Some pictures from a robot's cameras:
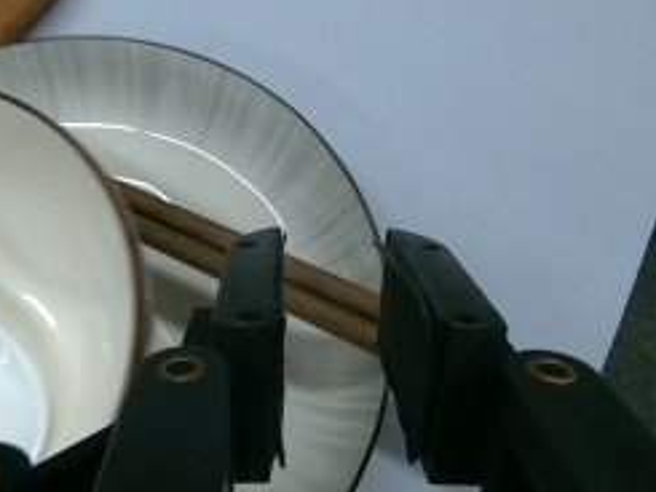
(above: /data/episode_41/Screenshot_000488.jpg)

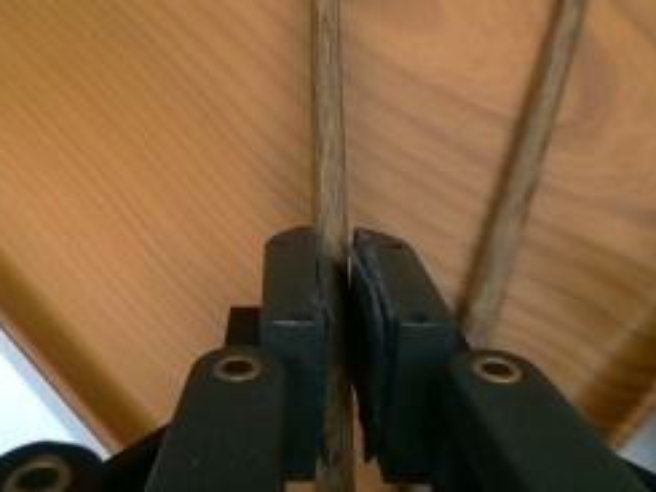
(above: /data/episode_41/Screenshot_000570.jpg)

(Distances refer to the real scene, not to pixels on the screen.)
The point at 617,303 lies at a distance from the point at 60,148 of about 13.2 cm.
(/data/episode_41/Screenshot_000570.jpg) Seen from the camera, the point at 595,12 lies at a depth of 14.7 cm.
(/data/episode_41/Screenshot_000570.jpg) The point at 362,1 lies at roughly 14.6 cm from the camera.
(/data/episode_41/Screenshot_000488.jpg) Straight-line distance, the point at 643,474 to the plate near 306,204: 13.3 cm.
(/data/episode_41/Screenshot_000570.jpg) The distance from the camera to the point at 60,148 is 13.5 cm.
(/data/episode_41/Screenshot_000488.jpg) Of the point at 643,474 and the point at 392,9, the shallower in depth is the point at 643,474.
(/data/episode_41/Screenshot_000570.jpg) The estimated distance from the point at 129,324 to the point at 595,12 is 13.4 cm.
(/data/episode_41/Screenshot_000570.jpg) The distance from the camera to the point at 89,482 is 5.6 cm.
